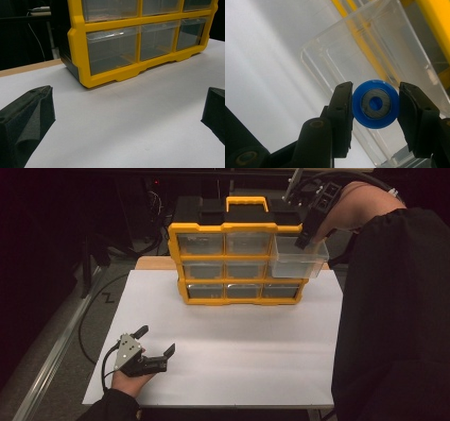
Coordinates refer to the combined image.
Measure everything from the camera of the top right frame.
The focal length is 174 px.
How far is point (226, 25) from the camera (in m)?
0.36
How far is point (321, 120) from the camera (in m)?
0.07
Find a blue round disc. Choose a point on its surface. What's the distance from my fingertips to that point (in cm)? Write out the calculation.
Where the fingertips would meet: at (375, 105), depth ≈ 11.2 cm
Blue round disc: at (368, 116), depth ≈ 9.0 cm
Forward = object depth - fingertip depth = 9.0 - 11.2 = -2.2 cm
Right of the fingertips ≈ -0.5 cm
Down from the fingertips ≈ 0.4 cm
Total distance = sqrt(forward^2 + right^2 + down^2) = sqrt((-2.2)^2 + (-0.5)^2 + 0.4^2) = 2.3 cm
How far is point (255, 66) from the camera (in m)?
0.38
